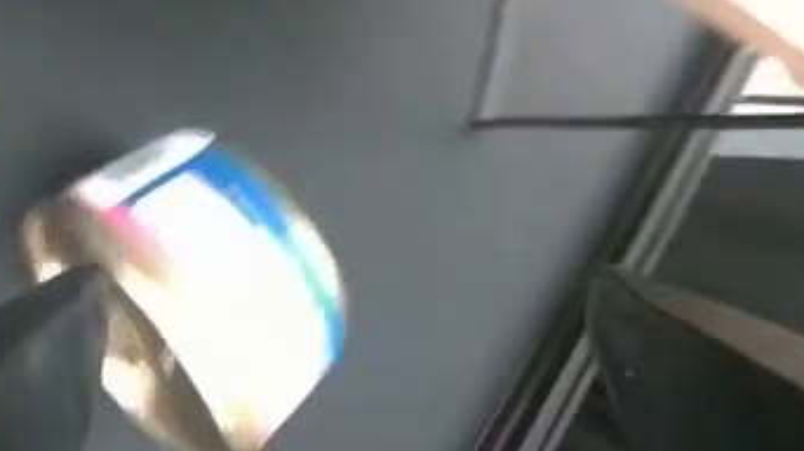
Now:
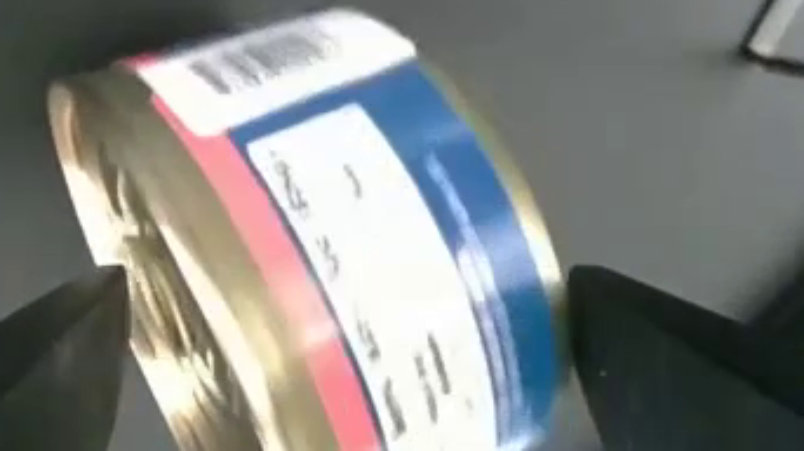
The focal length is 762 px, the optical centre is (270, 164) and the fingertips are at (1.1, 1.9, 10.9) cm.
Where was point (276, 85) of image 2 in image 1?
[144, 173]
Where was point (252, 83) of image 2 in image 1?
[133, 174]
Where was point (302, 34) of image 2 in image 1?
[158, 144]
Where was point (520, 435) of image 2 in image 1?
[334, 346]
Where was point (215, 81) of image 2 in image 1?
[115, 178]
